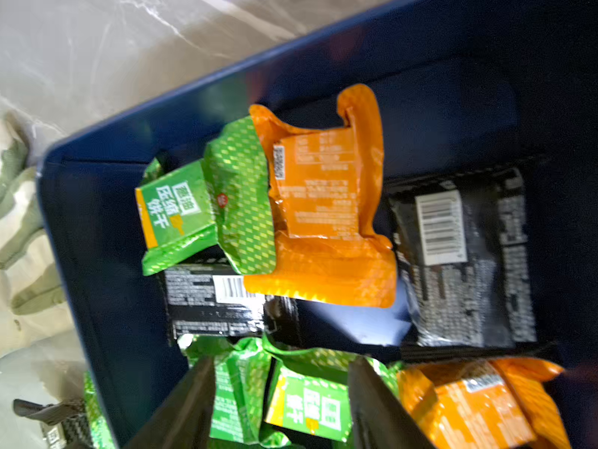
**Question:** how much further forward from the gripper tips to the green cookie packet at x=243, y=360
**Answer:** 2.6 centimetres.

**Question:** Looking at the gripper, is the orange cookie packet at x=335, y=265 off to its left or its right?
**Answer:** Pretty sure it's right.

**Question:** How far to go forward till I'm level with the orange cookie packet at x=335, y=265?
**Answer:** The orange cookie packet at x=335, y=265 is 3.4 centimetres ahead.

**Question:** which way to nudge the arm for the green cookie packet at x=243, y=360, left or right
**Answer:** For the green cookie packet at x=243, y=360, it's left.

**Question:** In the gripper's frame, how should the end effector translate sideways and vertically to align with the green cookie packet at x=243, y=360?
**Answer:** You'd move 1.7 centimetres to the left and 3.1 centimetres down.

